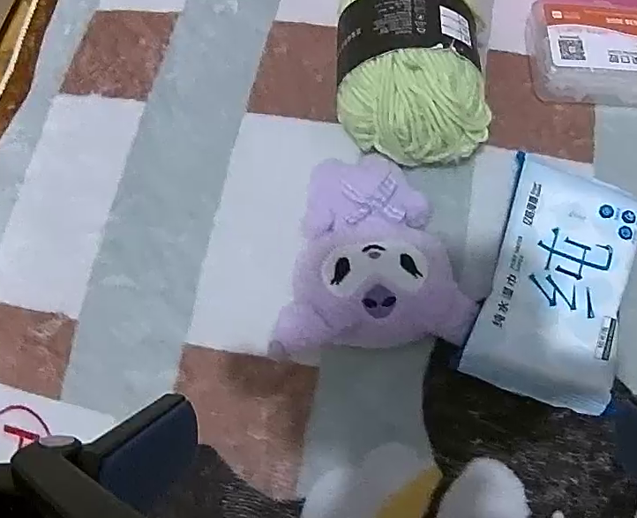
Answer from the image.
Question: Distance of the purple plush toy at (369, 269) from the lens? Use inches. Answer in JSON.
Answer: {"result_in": 11.8}

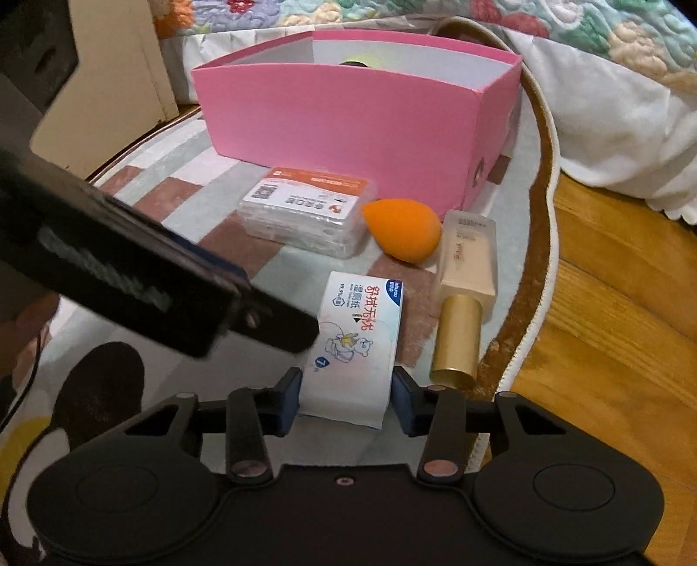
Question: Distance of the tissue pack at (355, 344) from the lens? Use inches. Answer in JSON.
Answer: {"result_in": 6.0}

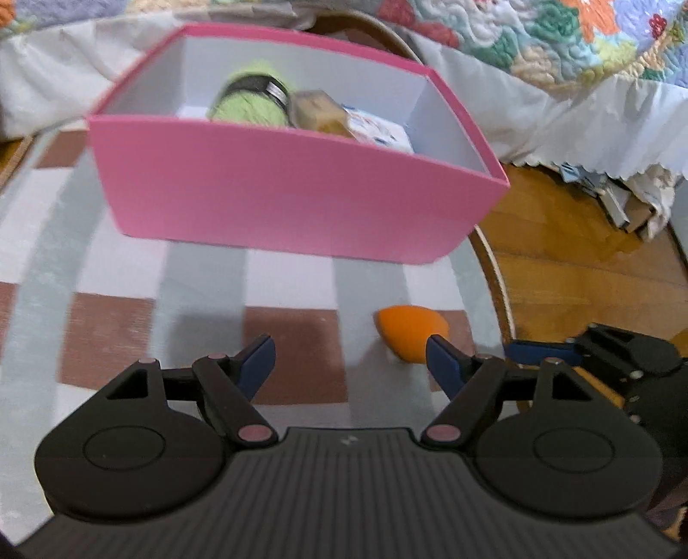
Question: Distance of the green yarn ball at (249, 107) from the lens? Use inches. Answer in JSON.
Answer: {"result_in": 9.3}

